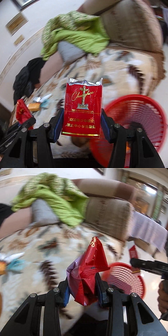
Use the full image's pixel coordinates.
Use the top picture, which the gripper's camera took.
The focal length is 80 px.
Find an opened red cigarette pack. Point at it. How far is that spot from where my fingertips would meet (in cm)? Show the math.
Where the fingertips would meet: pixel (81, 111), depth ≈ 12.9 cm
Opened red cigarette pack: pixel (82, 111), depth ≈ 10.3 cm
Forward = object depth − fingertip depth = 10.3 − 12.9 = -2.6 cm
Right of the fingertips ≈ 0.1 cm
Down from the fingertips ≈ -0.7 cm
Straight-line distance = √(forward² + right² + down²) = √((-2.6)² + 0.1² + (-0.7)²) = 2.7 cm
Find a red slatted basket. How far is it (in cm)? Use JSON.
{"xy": [140, 116], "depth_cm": 18.7}
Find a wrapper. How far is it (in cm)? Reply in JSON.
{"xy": [22, 113], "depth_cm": 15.3}
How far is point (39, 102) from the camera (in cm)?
47.1
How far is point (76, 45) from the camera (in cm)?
64.0
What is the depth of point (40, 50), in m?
0.90
